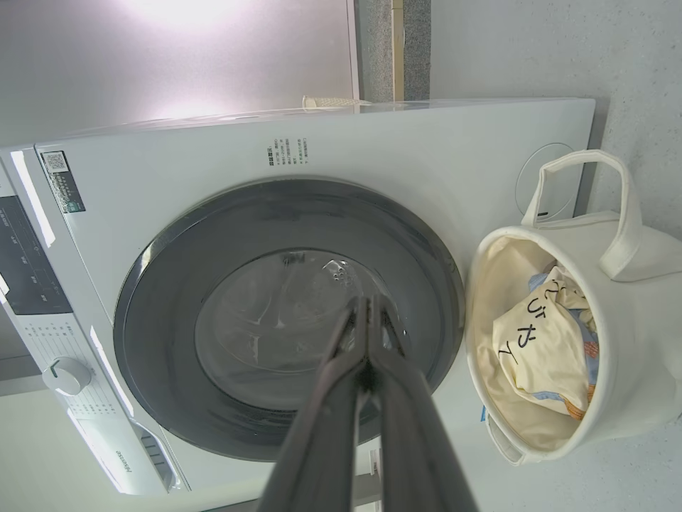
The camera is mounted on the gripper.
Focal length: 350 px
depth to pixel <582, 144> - 48.1cm
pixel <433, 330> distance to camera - 52.6cm
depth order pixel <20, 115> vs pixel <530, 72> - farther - Pixel <20, 115>
